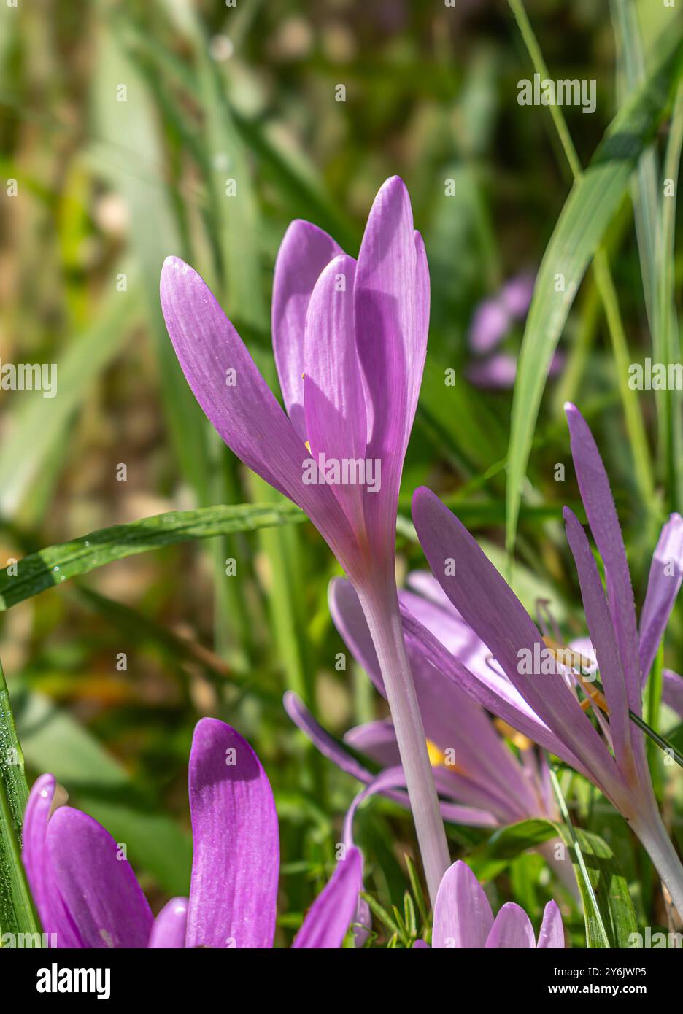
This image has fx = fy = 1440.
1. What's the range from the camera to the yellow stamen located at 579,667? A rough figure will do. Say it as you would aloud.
Two hundred fifty-five millimetres
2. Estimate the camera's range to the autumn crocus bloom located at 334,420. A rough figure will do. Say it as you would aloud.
Two hundred twenty-six millimetres
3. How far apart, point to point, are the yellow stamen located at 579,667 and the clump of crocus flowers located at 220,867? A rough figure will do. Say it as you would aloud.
Seventy-four millimetres
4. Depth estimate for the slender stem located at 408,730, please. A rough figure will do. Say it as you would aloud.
Two hundred twenty-eight millimetres
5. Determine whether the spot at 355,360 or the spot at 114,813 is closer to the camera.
The spot at 355,360
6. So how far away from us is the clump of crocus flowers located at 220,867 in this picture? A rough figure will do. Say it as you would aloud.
Two hundred twenty-four millimetres
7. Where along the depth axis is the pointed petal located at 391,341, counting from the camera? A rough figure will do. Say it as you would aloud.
Two hundred twenty-five millimetres
